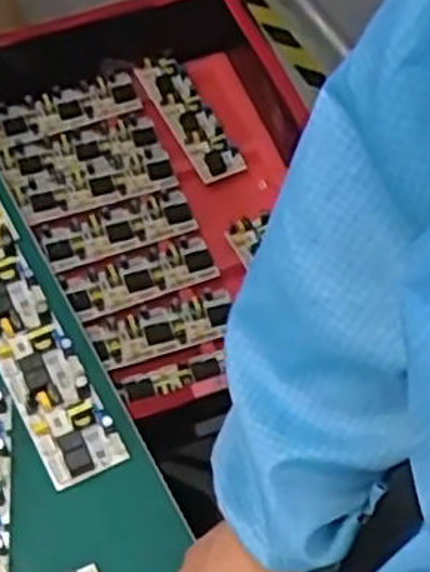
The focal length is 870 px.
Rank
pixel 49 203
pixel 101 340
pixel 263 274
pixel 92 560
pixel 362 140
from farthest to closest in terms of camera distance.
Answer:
pixel 49 203 > pixel 101 340 > pixel 92 560 > pixel 263 274 > pixel 362 140

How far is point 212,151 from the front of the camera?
124.2cm

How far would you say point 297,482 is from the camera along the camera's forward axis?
0.47 meters

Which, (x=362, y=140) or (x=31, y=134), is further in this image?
(x=31, y=134)

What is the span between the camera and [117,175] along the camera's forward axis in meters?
1.24

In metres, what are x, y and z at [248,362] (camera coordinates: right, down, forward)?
(0.019, 0.043, 0.488)

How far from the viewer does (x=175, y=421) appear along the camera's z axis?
2.979 feet

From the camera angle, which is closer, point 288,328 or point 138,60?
point 288,328

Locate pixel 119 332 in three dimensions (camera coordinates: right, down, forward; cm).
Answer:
(-11.8, 5.8, 107.0)

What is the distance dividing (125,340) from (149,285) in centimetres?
8.8

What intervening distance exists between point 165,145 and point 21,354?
594 millimetres

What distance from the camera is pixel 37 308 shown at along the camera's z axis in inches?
29.41

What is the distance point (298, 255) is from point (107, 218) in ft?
2.55

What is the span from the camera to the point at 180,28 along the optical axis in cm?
136.5

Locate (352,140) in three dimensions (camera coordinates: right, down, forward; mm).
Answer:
(63, -67, 416)

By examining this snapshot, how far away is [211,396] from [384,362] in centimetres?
49.0

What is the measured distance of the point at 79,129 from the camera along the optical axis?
1.31 m

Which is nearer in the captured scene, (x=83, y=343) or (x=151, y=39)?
(x=83, y=343)

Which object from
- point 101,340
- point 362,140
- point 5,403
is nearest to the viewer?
point 362,140

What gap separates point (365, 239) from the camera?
42.1 centimetres

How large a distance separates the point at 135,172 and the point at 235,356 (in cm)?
78.0

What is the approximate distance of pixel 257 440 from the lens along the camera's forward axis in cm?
47.0

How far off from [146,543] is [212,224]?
0.60 meters
